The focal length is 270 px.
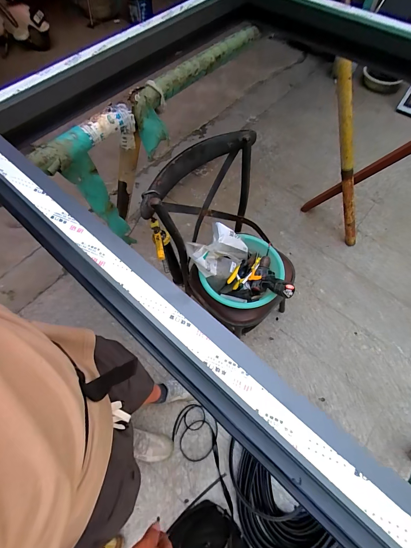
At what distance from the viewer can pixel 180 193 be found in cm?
190.1

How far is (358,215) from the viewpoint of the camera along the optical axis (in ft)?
6.099

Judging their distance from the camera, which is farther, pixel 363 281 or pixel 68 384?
pixel 363 281

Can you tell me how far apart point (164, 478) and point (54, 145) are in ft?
4.255

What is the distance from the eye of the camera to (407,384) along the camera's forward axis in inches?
52.68

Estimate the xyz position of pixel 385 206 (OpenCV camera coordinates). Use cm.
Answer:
(124.1, -46.6, 188.5)

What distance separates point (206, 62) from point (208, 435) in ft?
4.577

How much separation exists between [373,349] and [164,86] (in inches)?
59.65

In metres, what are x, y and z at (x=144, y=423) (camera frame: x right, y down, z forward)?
(-0.283, 0.699, 1.276)

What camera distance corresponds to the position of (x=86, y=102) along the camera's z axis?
23.07 inches

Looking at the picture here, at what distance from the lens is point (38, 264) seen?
5.253 feet

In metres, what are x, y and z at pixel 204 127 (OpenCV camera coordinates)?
(-0.004, -1.100, 2.052)

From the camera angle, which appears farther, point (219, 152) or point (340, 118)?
point (340, 118)

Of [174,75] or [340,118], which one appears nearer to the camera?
[174,75]

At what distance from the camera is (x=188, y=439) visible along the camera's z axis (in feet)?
4.066

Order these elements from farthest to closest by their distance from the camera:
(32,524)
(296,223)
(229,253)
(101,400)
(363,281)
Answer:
(296,223) > (363,281) > (229,253) > (101,400) > (32,524)

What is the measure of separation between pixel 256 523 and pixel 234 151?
1.417m

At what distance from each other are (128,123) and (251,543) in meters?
1.524

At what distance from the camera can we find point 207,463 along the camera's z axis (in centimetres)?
119.5

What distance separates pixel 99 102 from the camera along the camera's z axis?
59.2 centimetres

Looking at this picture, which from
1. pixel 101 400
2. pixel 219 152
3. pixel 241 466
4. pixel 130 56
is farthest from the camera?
pixel 241 466

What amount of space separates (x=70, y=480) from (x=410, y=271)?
1881 mm

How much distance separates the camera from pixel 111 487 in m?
0.526
